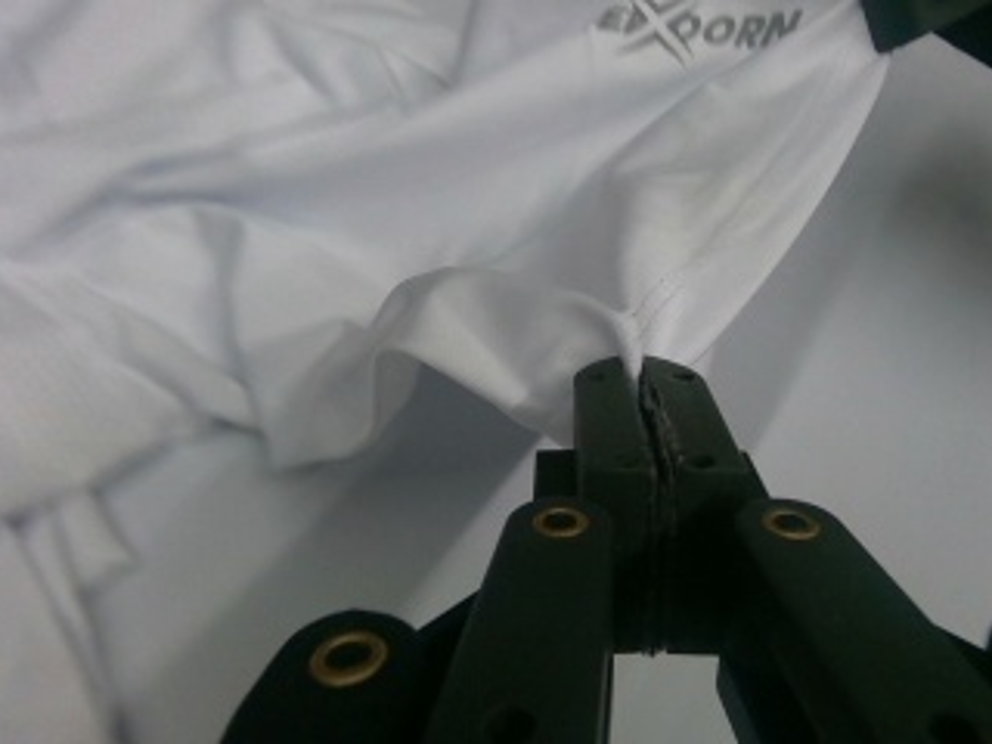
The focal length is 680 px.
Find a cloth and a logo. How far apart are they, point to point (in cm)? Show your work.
Cloth: at (274, 199), depth ≈ 19.6 cm
Logo: at (736, 32), depth ≈ 19.4 cm
Gap in the image plane ≈ 14.3 cm
Depth gap = 19.6 - 19.4 = 0.2 cm
Straight-line distance = √(gap in the image plane² + depth gap²) = √(14.3² + 0.2²) = 14.3 cm
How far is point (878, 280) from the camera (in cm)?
24.8
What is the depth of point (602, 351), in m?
0.118
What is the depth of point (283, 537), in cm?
15.3
